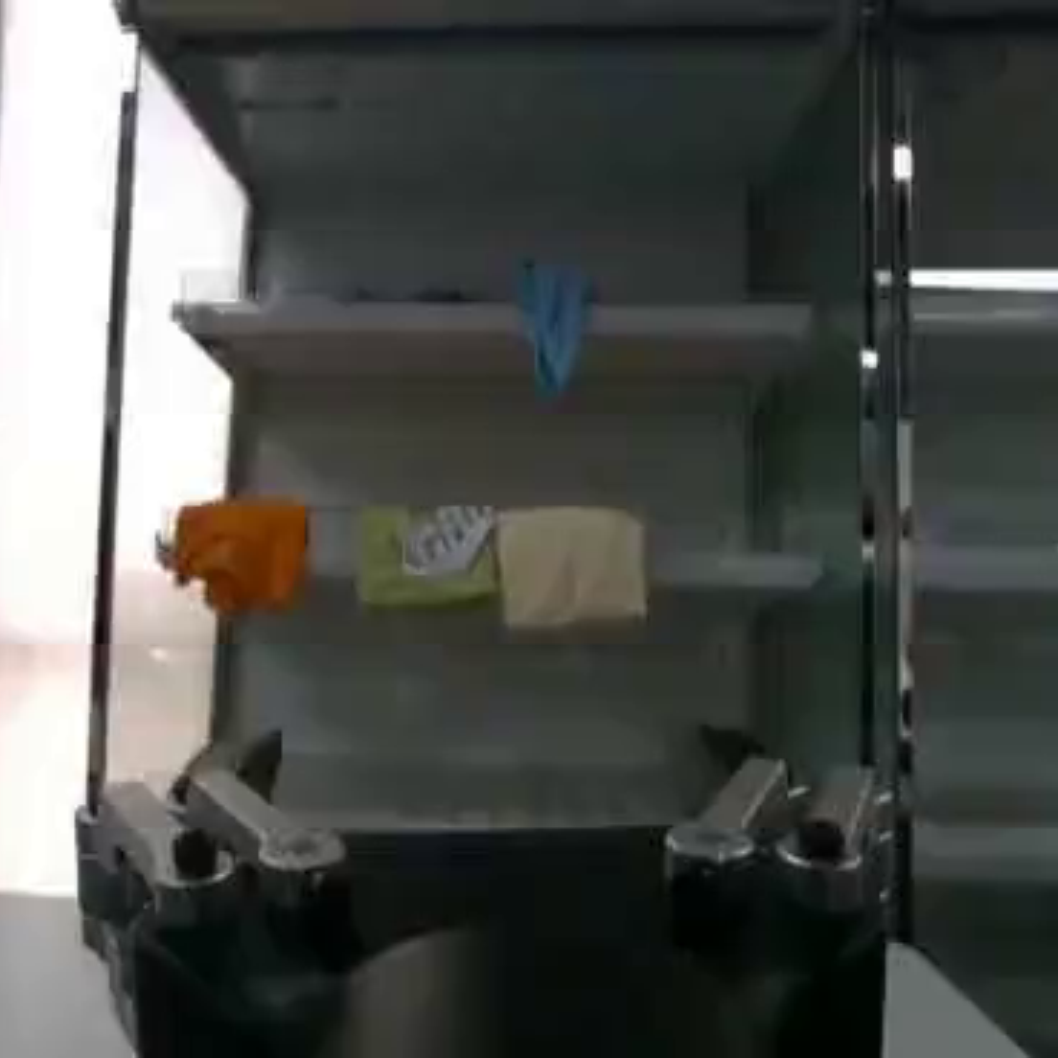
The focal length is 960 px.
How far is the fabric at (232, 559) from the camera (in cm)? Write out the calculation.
Physical span ≈ 18.7 cm
Edge pixels: (171, 559), (306, 559)
Span in pixels = 306 − 171 = 135 px
Depth = focal length × physical span / span in pixels = 960 × 18.7 / 135 = 133.0 cm
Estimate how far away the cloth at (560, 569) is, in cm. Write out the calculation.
Physical span ≈ 18.4 cm
Edge pixels: (501, 569), (642, 569)
Span in pixels = 642 − 501 = 141 px
Depth = focal length × physical span / span in pixels = 960 × 18.4 / 141 = 125.3 cm
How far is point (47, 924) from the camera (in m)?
0.70
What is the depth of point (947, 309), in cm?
115.6
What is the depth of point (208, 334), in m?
1.41
